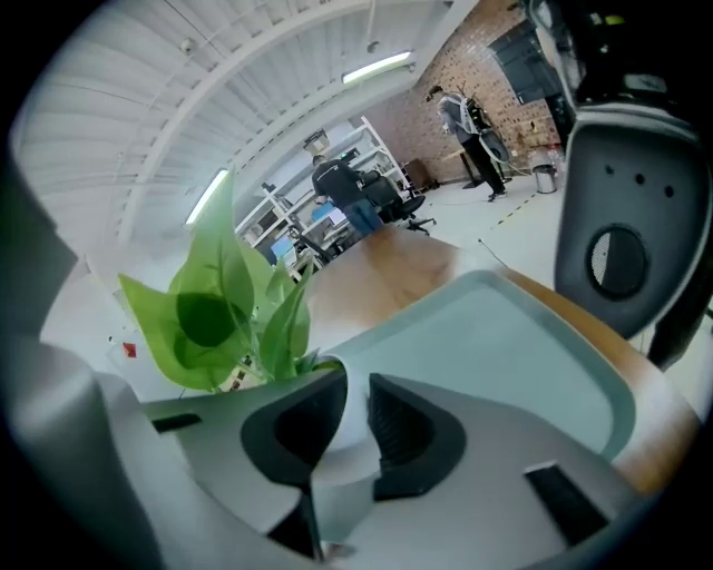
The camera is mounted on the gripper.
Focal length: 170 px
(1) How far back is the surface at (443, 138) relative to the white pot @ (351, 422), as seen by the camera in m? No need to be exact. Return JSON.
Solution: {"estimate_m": 2.6}
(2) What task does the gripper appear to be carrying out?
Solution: The gripper appears to be handling a white pot with a green leafy plant beside or over a tray on a table.
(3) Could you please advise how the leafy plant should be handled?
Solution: Grip the pot, not the leaves.
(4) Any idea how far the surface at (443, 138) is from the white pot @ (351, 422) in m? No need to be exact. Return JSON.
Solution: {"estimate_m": 4.7}
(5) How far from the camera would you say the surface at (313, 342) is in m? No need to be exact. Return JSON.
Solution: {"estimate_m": 0.3}
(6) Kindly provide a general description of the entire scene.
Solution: A gripper is in the foreground with a green leafy plant in a white pot, and a pale green tray rests on a wooden table. Behind the table is a bright room with a white ceiling, a brick wall, white shelving and an office chair. Two people are standing in the background.
